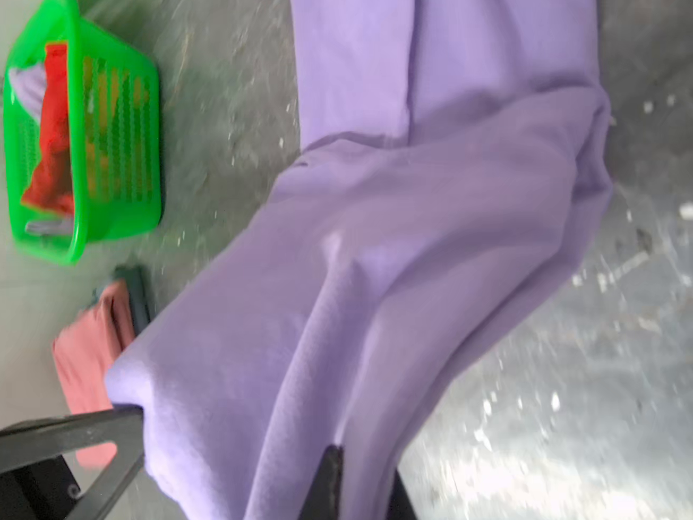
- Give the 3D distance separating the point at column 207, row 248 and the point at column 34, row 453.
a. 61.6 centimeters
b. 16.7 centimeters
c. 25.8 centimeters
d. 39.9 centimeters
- c. 25.8 centimeters
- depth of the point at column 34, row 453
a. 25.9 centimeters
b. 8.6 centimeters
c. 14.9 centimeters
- c. 14.9 centimeters
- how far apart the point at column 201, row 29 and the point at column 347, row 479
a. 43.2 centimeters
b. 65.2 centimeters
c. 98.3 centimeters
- a. 43.2 centimeters
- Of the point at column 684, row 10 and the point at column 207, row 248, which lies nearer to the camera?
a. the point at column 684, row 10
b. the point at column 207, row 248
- a. the point at column 684, row 10
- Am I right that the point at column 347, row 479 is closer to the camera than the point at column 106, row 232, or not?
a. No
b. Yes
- b. Yes
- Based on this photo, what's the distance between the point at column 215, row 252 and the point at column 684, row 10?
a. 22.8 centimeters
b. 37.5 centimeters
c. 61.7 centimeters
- b. 37.5 centimeters
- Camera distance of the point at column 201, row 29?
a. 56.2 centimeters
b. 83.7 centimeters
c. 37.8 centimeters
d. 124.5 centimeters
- c. 37.8 centimeters
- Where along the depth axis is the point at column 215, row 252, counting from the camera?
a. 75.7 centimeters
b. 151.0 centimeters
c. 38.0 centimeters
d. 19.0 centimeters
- c. 38.0 centimeters
